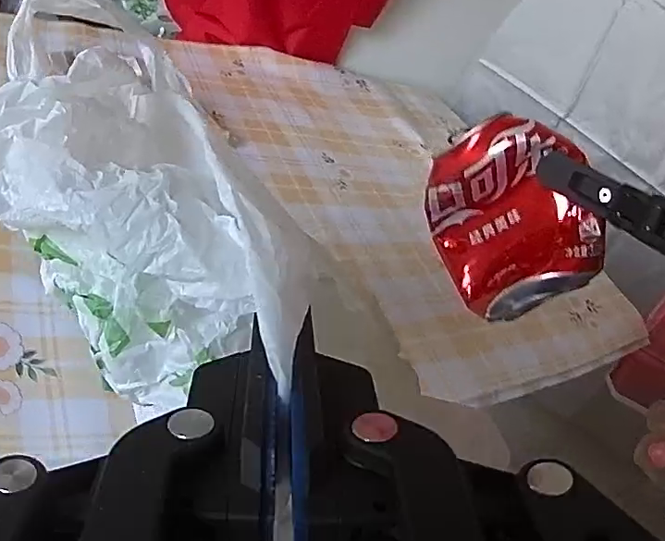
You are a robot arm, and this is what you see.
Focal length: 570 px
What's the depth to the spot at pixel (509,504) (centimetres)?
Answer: 7.6
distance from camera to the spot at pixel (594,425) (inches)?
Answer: 47.2
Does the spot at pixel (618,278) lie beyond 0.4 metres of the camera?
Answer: Yes.
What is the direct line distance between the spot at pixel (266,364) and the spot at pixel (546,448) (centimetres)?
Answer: 121.0
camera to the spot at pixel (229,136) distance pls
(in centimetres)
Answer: 61.6
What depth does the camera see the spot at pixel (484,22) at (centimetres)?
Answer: 95.3
